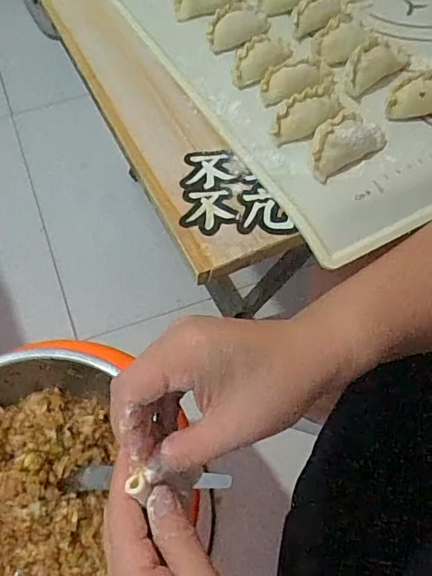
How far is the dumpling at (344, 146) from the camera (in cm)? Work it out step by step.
Edges: (313, 172), (383, 132)
Physical size ≈ 5.5 cm
Size in the image = √((383 - 313)² + (172 - 132)²) = 81 px
Focal length ≈ 510 px
Distance from the camera = focal length × physical size / size in the image = 510 × 5.5 / 81 = 34.6 cm
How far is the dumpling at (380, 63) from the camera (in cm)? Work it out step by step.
Edges: (345, 88), (404, 51)
Physical size ≈ 5.2 cm
Size in the image = √((404 - 345)² + (88 - 51)²) = 70 px
Distance from the camera = focal length × physical size / size in the image = 510 × 5.2 / 70 = 37.9 cm
